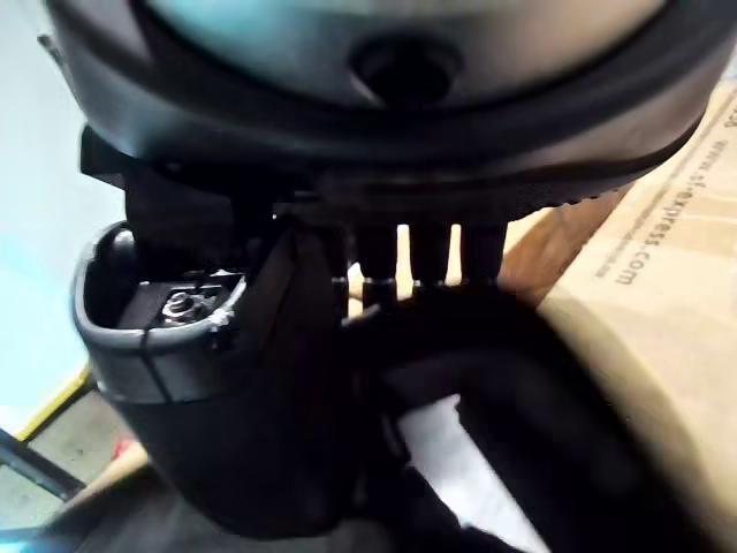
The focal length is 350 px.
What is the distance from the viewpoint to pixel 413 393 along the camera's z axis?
4.48 inches

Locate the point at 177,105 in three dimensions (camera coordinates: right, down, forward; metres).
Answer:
(-0.028, -0.025, 0.050)

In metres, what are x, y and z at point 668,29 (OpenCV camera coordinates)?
(0.036, -0.031, 0.042)

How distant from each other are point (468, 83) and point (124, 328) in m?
0.068

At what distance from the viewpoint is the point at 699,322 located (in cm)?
11.1

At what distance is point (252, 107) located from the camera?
5.1 cm

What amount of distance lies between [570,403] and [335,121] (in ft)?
0.324

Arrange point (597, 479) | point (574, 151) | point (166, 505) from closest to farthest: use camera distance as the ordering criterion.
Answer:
point (574, 151)
point (597, 479)
point (166, 505)

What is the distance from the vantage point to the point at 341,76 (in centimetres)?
4.7

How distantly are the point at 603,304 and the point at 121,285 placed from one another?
147mm

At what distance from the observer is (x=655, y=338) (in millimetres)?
114

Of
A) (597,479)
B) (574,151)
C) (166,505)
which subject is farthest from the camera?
(166,505)

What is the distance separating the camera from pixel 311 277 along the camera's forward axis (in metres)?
0.077

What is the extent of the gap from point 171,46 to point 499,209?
0.059m

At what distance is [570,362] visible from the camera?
4.26 inches

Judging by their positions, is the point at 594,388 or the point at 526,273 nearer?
the point at 594,388

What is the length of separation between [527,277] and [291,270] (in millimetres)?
118

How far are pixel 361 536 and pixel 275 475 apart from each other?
44mm

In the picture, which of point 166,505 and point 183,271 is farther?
point 166,505

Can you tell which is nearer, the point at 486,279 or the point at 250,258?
the point at 250,258

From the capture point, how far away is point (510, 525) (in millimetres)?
90

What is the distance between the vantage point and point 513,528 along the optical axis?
0.295ft

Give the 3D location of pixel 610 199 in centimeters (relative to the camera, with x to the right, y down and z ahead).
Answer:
(11.3, -3.9, 16.7)
